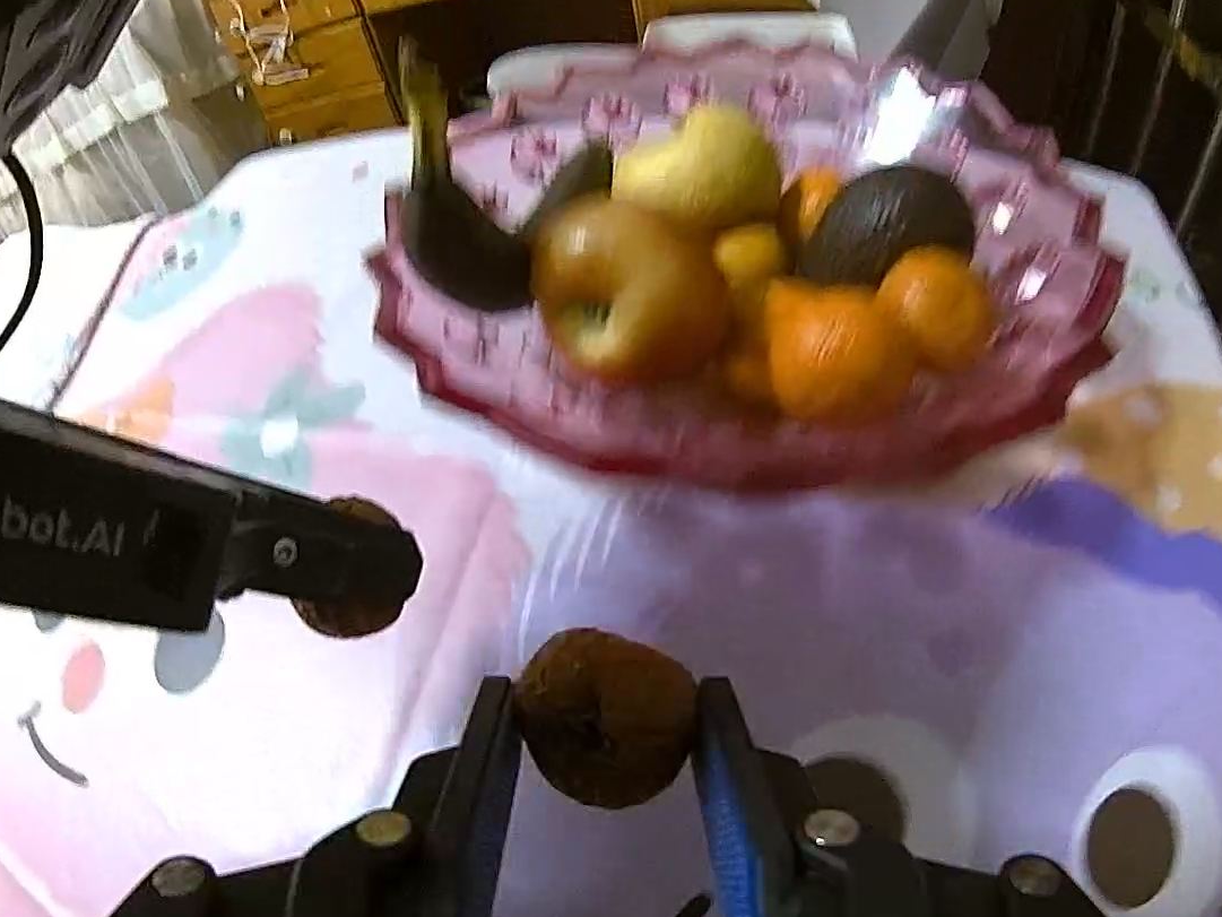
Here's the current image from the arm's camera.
Sweeping the yellow pear away from the orange fruit near <930, 291> means moving it which way in the image, right or left?
left
If a zoomed-in crop is centered on the orange fruit near <930, 291> and I want it on the yellow pear instead, which way do I slide the crop, left or right?
left
If the image were mistakenly rotated 180 degrees, which side of centre would the dark avocado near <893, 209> land on, right or left?
left
If the hand sits mid-frame, which side of it, right or left, has more room to spare because of the dark avocado?
left
